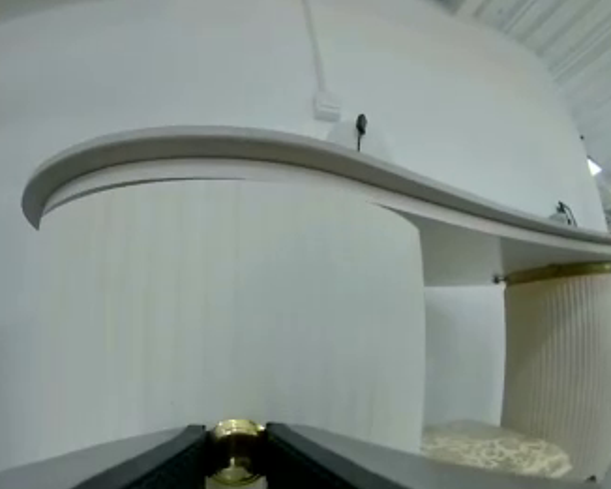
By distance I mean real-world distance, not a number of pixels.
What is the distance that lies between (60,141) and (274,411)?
3.426 ft

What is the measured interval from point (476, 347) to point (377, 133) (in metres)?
0.768

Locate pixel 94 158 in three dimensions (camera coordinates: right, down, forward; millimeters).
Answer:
(-143, -66, 163)

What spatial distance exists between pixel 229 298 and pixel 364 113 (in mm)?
1059

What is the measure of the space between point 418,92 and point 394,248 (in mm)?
1251

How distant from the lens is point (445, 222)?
10.98 inches

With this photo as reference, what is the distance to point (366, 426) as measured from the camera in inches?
5.29

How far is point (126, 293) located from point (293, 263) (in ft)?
0.265

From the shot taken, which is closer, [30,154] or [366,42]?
[30,154]

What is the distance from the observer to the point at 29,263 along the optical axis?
568mm

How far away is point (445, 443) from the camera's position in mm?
407

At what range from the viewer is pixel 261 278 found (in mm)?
129

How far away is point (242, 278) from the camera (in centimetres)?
12.7

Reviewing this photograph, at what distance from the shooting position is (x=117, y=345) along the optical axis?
0.343 ft

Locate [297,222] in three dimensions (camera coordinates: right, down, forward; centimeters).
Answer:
(-0.4, -1.1, 14.2)

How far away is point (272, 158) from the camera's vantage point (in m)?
0.193

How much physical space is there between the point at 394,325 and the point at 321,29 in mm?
1379

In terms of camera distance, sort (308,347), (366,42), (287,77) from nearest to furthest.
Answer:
(308,347) < (287,77) < (366,42)

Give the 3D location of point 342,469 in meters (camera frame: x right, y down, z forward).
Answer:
(0.013, 0.062, 0.066)

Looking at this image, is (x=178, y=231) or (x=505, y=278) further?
(x=505, y=278)

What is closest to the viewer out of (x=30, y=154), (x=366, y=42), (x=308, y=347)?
(x=308, y=347)

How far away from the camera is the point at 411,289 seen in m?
0.172

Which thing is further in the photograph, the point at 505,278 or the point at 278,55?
the point at 278,55
